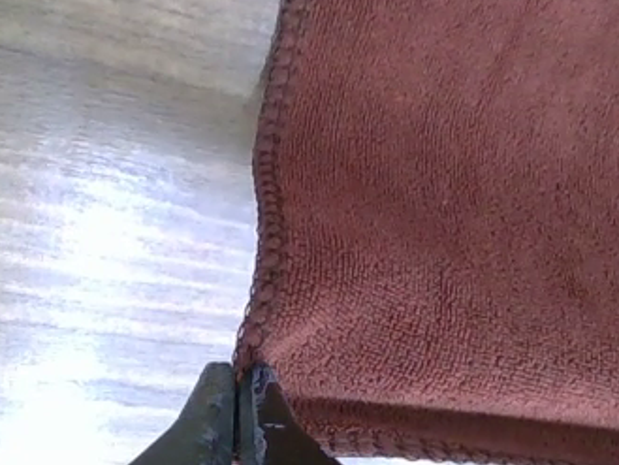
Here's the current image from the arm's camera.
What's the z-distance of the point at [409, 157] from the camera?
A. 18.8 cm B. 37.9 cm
A
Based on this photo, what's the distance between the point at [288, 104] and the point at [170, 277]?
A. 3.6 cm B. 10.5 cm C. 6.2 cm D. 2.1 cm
C
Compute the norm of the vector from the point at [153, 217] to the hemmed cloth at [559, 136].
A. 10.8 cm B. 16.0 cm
A
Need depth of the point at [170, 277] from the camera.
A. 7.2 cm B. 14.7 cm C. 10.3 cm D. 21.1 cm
D
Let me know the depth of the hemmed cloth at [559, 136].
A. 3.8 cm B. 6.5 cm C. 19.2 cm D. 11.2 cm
C
